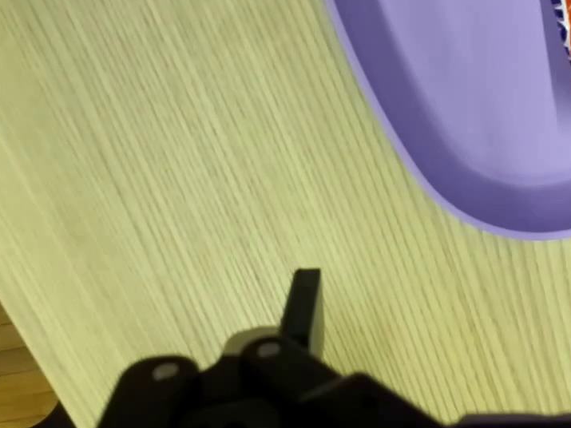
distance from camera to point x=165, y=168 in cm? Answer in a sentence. Measured from the camera, point x=165, y=168 is 30.0 cm away.
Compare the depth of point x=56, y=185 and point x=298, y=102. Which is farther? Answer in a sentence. Given point x=56, y=185 and point x=298, y=102, the farther one from the lens is point x=56, y=185.
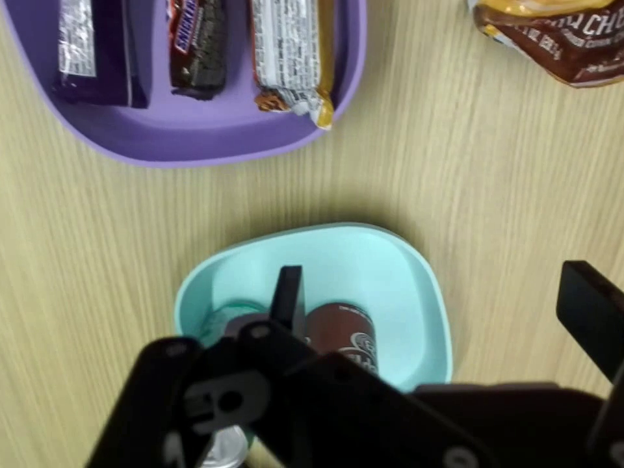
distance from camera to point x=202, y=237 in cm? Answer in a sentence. Measured from the camera, point x=202, y=237 is 33.9 cm away.
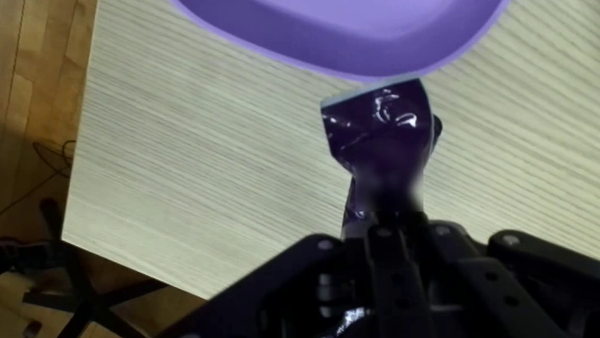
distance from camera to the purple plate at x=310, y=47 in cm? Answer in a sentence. Measured from the camera, the purple plate at x=310, y=47 is 22.3 cm away.
